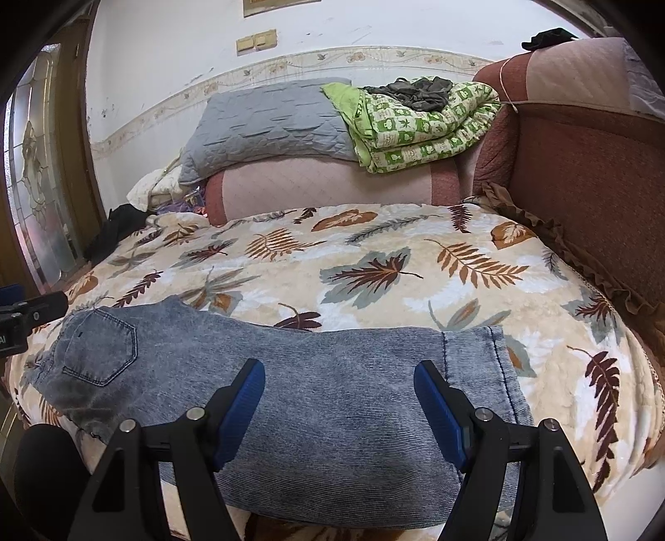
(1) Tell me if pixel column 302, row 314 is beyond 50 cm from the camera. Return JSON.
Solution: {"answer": false}
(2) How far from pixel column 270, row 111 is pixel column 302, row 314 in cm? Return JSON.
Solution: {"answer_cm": 68.9}
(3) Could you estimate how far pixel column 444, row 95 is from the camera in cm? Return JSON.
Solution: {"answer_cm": 49.2}
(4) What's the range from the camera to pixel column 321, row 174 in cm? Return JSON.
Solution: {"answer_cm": 67.2}
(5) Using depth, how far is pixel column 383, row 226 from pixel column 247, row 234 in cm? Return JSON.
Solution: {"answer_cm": 32.9}
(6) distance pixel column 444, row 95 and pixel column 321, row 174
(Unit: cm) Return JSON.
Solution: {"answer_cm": 43.2}
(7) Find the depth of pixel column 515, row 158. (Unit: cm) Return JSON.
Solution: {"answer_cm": 56.2}
